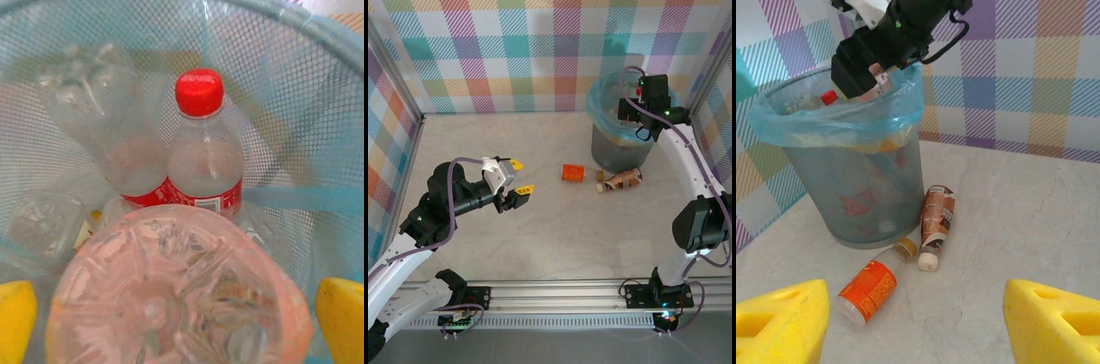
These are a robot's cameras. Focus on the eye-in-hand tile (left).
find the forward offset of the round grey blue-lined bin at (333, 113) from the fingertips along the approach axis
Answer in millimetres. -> 84 mm
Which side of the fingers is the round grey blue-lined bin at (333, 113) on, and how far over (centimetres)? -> right by 8.2 cm
